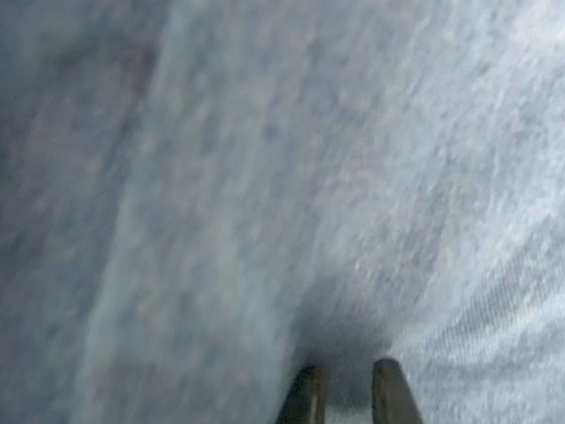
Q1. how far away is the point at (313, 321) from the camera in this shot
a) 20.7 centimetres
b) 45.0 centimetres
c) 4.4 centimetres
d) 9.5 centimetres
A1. d)

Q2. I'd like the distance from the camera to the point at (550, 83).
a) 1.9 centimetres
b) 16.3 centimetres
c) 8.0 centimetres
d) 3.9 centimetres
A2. c)

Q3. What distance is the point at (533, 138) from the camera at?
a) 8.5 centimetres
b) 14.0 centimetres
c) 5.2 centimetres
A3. a)

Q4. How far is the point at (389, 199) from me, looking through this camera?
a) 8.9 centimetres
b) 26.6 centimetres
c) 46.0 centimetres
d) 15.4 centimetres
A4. a)

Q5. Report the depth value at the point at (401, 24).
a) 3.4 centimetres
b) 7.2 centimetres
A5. b)

